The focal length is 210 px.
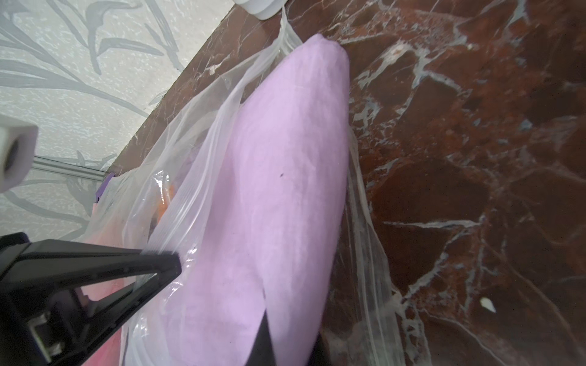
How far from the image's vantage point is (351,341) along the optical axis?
16.7cm

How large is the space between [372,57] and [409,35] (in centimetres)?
3.3

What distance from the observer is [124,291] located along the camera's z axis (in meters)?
0.146

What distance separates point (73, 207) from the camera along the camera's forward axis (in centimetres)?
72.4

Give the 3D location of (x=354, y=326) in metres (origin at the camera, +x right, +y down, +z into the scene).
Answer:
(0.056, 0.109, 0.168)

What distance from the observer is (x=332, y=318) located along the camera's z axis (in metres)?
0.179

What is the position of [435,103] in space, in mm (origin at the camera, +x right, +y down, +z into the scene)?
(121, -61, 165)

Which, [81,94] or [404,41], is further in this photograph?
[81,94]

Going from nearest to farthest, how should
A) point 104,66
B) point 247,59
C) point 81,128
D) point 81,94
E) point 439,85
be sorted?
point 439,85 < point 247,59 < point 104,66 < point 81,94 < point 81,128

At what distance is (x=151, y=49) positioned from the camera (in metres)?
0.480

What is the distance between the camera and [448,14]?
6.81 inches

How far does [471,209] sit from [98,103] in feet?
2.641

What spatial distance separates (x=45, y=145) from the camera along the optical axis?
2.124 feet

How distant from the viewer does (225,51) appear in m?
0.392

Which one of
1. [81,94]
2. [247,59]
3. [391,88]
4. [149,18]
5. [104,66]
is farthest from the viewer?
[81,94]

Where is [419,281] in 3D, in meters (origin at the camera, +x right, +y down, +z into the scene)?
(0.097, 0.066, 0.149)

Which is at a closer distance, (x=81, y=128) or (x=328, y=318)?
(x=328, y=318)

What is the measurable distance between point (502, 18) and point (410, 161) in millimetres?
113

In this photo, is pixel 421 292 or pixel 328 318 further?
pixel 328 318

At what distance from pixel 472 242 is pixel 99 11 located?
665 mm

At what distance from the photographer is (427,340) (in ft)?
0.459

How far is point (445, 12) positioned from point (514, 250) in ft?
0.597

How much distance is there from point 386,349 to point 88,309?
209 millimetres
